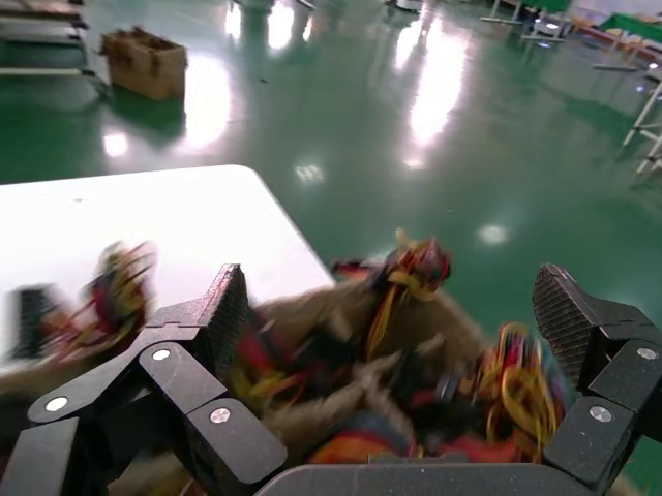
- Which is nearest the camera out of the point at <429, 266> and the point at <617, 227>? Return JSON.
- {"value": "point at <429, 266>"}
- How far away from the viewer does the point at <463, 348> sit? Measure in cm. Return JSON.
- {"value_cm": 38.0}
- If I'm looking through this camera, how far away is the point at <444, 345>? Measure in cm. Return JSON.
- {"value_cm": 39.5}
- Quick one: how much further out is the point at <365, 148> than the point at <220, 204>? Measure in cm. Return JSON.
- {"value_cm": 175.1}
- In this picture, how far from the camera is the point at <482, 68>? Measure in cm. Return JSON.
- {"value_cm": 449.2}
